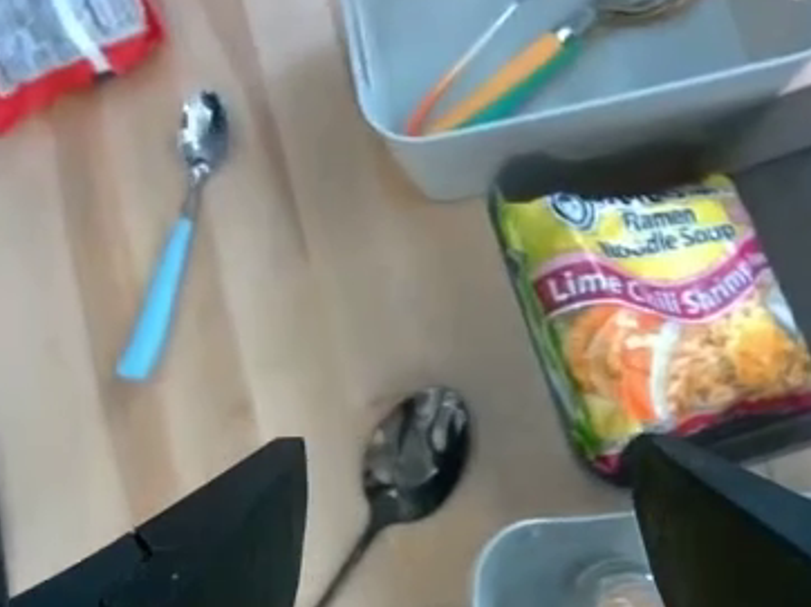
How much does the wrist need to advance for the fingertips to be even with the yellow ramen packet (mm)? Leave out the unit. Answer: 164
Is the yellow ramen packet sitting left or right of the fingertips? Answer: right
